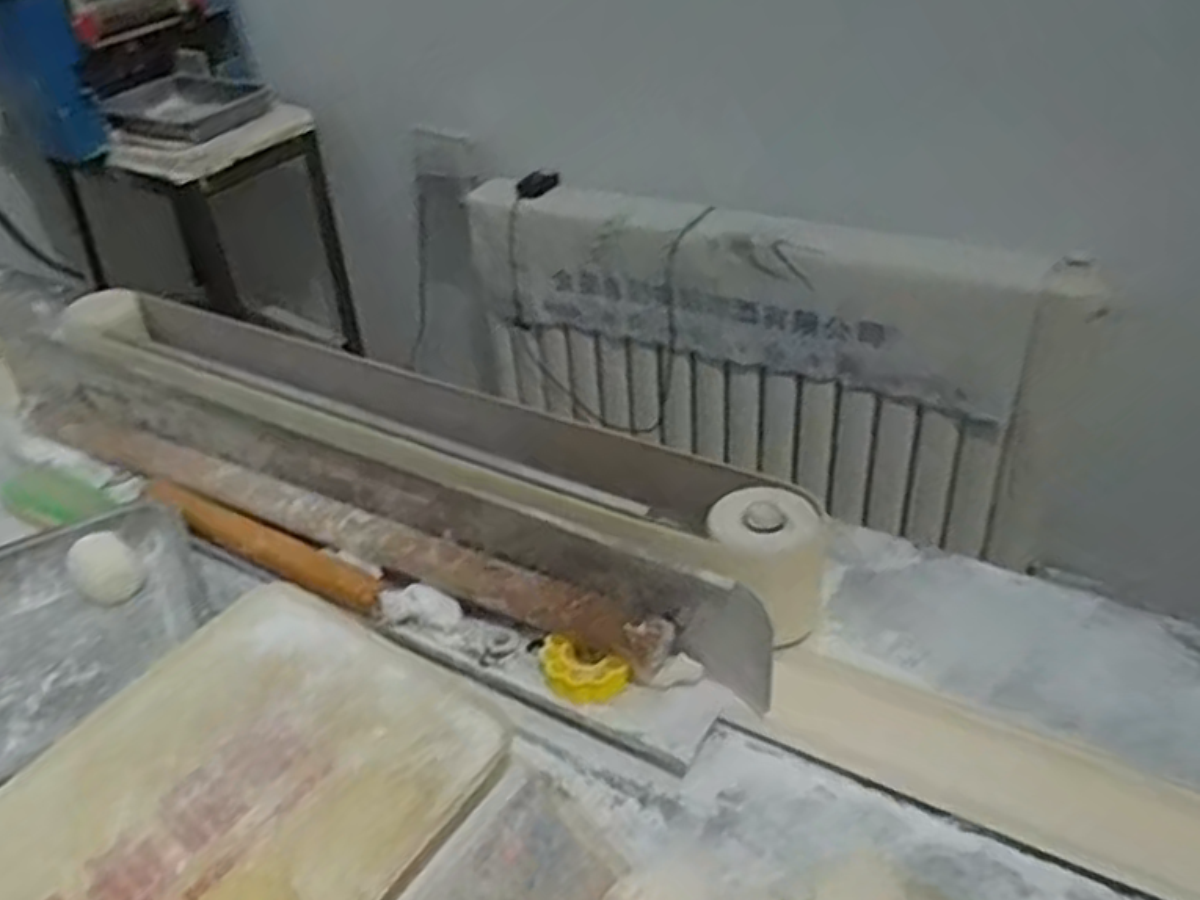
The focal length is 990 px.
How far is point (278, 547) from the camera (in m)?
0.839
